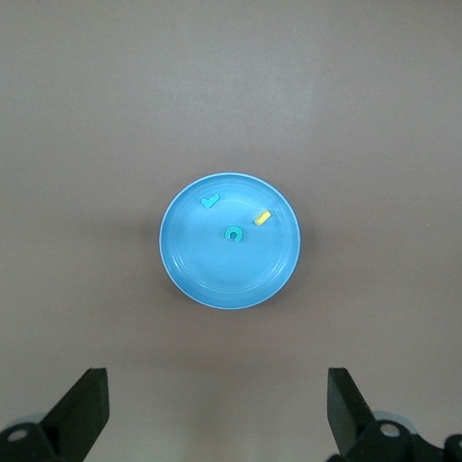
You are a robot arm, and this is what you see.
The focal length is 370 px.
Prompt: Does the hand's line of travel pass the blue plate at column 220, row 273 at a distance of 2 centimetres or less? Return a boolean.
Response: false

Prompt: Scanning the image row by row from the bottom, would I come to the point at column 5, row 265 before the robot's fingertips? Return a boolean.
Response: false

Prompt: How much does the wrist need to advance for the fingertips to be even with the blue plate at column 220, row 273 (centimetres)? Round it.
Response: 39

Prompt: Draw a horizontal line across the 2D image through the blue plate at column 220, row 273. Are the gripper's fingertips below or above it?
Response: below

